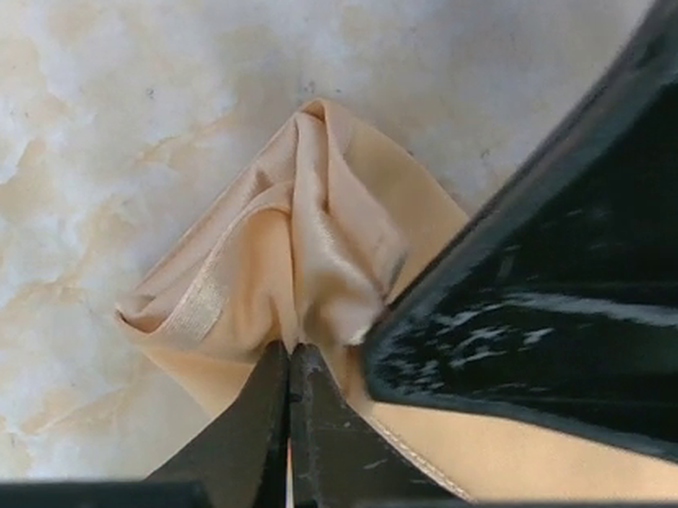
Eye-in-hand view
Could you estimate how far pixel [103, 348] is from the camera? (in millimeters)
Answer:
180
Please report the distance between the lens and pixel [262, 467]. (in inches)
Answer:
3.2
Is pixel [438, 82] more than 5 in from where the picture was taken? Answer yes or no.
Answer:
yes
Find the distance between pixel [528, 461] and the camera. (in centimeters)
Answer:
19.2
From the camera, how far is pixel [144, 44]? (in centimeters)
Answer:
18.4
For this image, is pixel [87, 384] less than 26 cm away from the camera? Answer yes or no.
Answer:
yes
